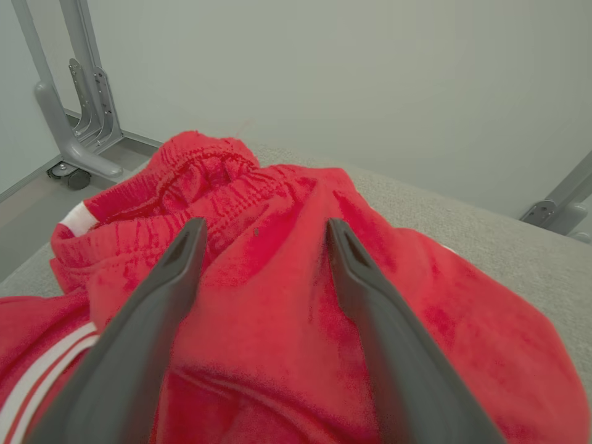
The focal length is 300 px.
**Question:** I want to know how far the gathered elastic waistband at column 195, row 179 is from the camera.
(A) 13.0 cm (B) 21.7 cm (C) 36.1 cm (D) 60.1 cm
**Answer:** A

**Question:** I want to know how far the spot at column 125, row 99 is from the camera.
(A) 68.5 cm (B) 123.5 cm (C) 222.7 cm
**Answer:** A

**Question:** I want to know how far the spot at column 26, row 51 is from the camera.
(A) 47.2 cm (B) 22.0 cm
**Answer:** A

